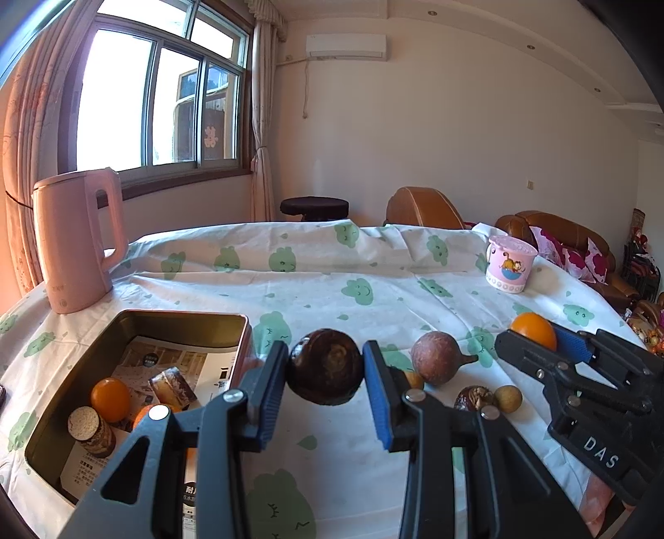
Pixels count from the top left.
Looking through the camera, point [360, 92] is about 1.91 metres away.
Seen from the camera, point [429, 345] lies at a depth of 0.19 metres.
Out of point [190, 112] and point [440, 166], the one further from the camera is point [440, 166].
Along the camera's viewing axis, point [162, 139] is 1.14 metres out.
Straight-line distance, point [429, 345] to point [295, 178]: 2.51 metres.
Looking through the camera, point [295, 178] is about 2.40 metres away.
